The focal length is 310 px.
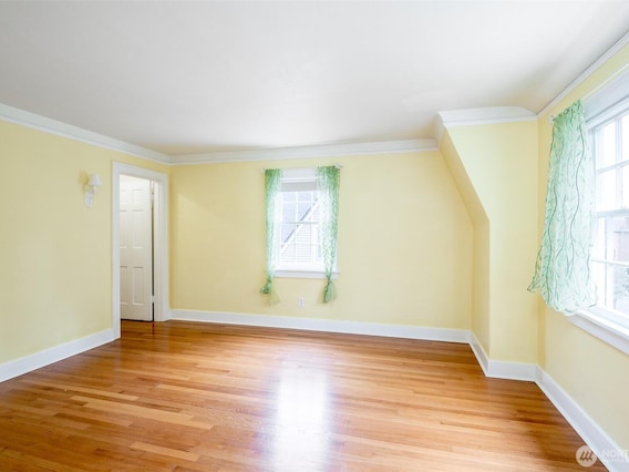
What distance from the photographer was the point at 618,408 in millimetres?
1672

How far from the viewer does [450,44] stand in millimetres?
1810

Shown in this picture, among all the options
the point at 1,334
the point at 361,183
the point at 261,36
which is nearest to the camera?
the point at 261,36

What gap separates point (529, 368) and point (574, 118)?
2.11 meters

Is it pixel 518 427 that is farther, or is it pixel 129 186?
pixel 129 186

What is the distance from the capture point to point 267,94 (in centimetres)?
252

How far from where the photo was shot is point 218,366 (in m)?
3.13

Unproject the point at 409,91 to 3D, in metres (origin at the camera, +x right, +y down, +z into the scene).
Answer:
(0.75, -1.14, 2.45)

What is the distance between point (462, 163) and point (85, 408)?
3702 millimetres

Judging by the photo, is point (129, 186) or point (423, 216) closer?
point (423, 216)

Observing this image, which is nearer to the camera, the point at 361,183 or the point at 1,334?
the point at 1,334

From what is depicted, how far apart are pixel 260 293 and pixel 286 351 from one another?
3.80ft

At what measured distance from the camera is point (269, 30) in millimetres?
1705

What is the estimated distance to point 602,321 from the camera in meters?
1.80

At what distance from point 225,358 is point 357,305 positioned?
170cm

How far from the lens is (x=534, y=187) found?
107 inches

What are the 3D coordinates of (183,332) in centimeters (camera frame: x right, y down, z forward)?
(-172, 127, 417)

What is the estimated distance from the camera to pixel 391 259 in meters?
3.91

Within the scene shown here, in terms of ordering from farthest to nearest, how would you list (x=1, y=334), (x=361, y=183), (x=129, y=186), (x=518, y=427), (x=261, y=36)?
(x=129, y=186) → (x=361, y=183) → (x=1, y=334) → (x=518, y=427) → (x=261, y=36)

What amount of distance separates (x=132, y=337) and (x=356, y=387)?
9.75 ft

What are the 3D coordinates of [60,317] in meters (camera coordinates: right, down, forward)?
(-2.63, 0.84, 3.33)

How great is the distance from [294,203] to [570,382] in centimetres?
335

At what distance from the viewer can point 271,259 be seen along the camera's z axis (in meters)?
4.30
